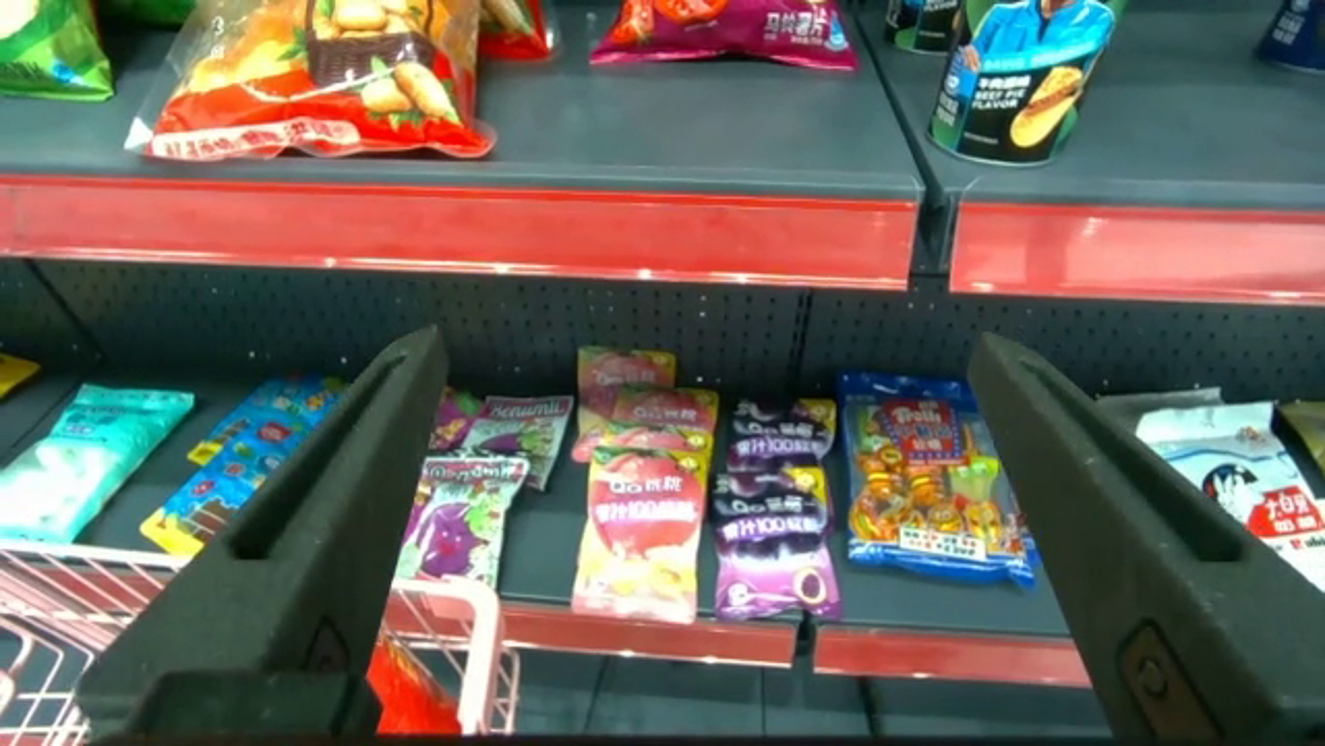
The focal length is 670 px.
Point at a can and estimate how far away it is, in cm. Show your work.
Location: (1027, 44)
Edges: (952, 54), (1084, 89)
Span in the image = √((1084 - 952)² + (89 - 54)²) = 137 px
Actual span ≈ 5.9 cm
Depth = focal length × actual span / span in the image = 670 × 5.9 / 137 = 28.9 cm
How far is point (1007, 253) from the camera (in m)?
0.302
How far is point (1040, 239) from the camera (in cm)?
29.9
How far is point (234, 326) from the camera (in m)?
0.780
